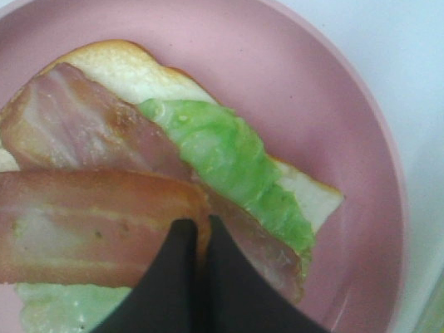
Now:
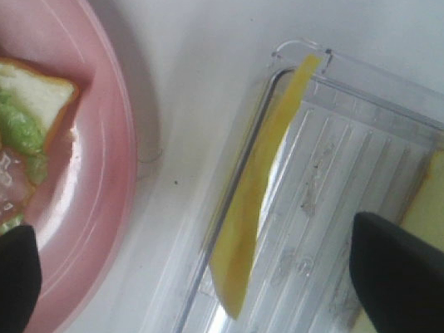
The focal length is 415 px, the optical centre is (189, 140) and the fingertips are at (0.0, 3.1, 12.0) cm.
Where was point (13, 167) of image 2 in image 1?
[288, 268]
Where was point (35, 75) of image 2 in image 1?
[312, 180]
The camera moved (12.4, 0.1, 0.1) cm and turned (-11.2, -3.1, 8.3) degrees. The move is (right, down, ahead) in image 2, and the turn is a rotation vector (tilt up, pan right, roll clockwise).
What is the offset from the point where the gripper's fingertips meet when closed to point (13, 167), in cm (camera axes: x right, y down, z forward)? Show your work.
Match in image 1: (288, 268)
Lens distortion: small
With the camera's turn undone = (288, 268) rotated by (11.2, 3.1, -8.3) degrees = (319, 168)
Shift in x = 319 − 13 = 306 px
Pixels from centre = 319 − 189 = 130 px
Depth = (focal length × move right − pixels from centre × move ahead) ÷ shift = (415 × 12.4 − 130 × 0.1) ÷ 306 = (5146 − 13) ÷ 306 = 5133 ÷ 306 = 16.8 cm
Right of the camera = (x − centre x) × depth ÷ focal length = (13 − 189) × 16.8 ÷ 415 = -7.1 cm
Down from the camera = (y − centre y) × depth ÷ focal length = (167 − 140) × 16.8 ÷ 415 = 1.1 cm
From the fingertips = (right, down, depth) − fingertips = (-7.1, 1.1, 16.8) − (0.0, 3.1, 12.0) = (-7.1, -2.0, 4.8) cm
Would the fingertips close on that exact spot? no
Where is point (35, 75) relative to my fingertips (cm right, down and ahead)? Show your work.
Match in image 1: (312, 180)
Lens distortion: small
With the camera's turn undone = (312, 180) rotated by (11.2, 3.1, -8.3) degrees = (336, 79)
Shift in x = 336 − 35 = 301 px
Pixels from centre = 336 − 189 = 147 px
Depth = (focal length × move right − pixels from centre × move ahead) ÷ shift = (415 × 12.4 − 147 × 0.1) ÷ 301 = (5146 − 14.7) ÷ 301 = 5131.3 ÷ 301 = 17.0 cm
Right of the camera = (x − centre x) × depth ÷ focal length = (35 − 189) × 17.0 ÷ 415 = -6.3 cm
Down from the camera = (y − centre y) × depth ÷ focal length = (75 − 140) × 17.0 ÷ 415 = -2.7 cm
From the fingertips = (right, down, depth) − fingertips = (-6.3, -2.7, 17.0) − (0.0, 3.1, 12.0) = (-6.3, -5.8, 5.0) cm
Would the fingertips close on that exact spot? no
